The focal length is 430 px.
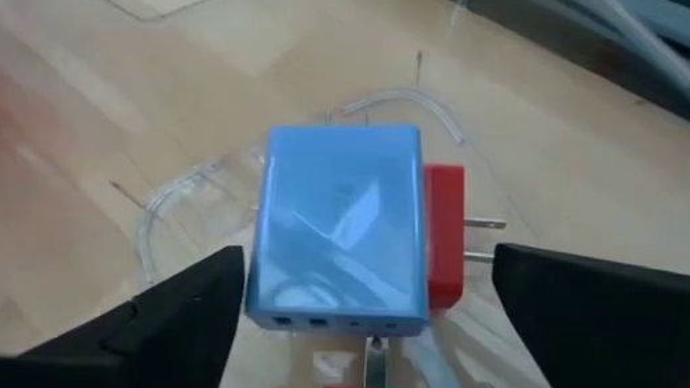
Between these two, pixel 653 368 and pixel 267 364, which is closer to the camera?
pixel 653 368

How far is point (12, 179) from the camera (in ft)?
0.637

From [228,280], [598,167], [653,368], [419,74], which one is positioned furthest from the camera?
[419,74]

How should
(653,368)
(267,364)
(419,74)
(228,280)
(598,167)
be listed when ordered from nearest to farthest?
(653,368) → (228,280) → (267,364) → (598,167) → (419,74)

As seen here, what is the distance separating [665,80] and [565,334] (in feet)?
0.538

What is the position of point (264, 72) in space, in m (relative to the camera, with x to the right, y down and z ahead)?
(-0.039, -0.060, 0.211)

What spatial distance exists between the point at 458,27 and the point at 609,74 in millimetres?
72

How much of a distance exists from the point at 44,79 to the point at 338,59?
0.500 ft

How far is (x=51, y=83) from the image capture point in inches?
8.54

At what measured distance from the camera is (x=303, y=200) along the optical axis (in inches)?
4.51

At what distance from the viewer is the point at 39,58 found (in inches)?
8.85

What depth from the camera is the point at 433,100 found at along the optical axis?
199 millimetres

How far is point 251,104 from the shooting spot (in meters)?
0.204

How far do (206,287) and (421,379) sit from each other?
9.8 centimetres

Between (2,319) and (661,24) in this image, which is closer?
(2,319)

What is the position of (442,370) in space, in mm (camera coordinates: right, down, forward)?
(34, 61, 151)

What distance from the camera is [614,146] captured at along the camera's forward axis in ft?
0.604

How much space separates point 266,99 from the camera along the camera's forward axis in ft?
0.672

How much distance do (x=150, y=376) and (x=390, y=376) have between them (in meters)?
0.104

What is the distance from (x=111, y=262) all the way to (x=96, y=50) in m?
0.121

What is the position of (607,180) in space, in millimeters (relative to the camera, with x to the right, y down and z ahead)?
(106, -5, 178)

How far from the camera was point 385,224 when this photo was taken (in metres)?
0.110

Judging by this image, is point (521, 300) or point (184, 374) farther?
point (521, 300)
